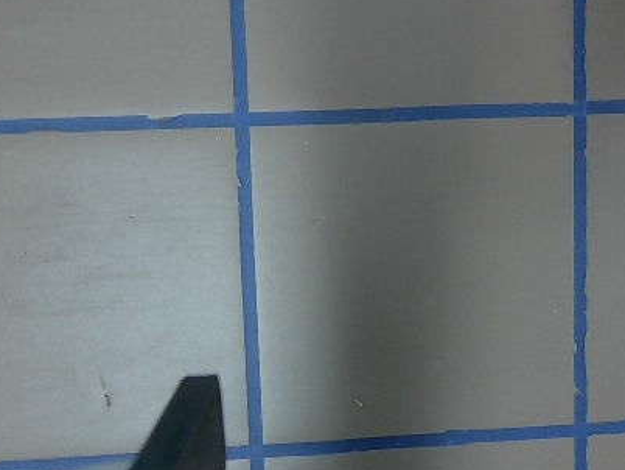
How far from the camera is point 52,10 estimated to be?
19.68 inches

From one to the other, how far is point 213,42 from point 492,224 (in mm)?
231

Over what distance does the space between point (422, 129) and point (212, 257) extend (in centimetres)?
17.2

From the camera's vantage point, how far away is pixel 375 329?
52.3 cm

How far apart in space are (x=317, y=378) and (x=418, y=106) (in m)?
0.207

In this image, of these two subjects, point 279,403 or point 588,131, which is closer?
point 588,131

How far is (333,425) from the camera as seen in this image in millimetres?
534

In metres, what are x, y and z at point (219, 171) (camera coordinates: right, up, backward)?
(-0.063, 0.044, -0.511)

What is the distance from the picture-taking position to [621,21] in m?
0.489

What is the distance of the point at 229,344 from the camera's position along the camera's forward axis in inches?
20.76

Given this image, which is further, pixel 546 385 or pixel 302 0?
pixel 546 385

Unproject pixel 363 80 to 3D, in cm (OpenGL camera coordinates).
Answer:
(3.5, 10.7, -50.0)

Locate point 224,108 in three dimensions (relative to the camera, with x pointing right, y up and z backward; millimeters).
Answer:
(-60, 87, -505)

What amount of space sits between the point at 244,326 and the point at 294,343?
37 millimetres

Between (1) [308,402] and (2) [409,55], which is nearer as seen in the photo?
(2) [409,55]

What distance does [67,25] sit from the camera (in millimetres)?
501

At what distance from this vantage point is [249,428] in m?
0.535

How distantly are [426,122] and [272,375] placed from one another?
0.692 ft

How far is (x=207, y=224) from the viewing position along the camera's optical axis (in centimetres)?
51.6

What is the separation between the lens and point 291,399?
1.744 ft

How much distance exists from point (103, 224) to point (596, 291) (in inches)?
13.90
